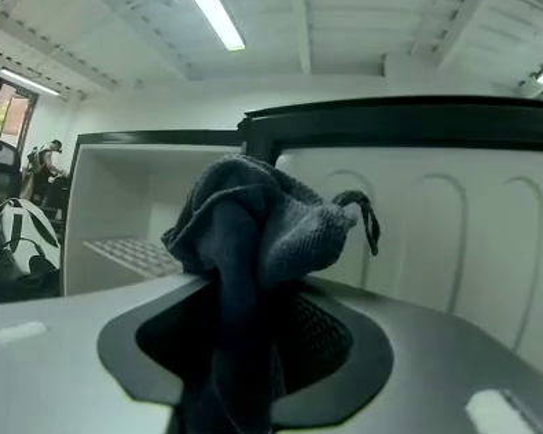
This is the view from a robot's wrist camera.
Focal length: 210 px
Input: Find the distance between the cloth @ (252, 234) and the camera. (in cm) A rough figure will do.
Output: Close to 9 cm.
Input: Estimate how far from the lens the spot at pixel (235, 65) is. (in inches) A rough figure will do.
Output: Maybe 89 in.
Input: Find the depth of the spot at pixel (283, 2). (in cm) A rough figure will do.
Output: 123 cm from the camera.
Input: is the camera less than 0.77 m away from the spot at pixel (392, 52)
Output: nope
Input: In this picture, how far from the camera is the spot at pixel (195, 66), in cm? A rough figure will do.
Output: Estimated at 234 cm.
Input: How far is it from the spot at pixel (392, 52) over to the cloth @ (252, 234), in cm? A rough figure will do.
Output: Estimated: 278 cm.
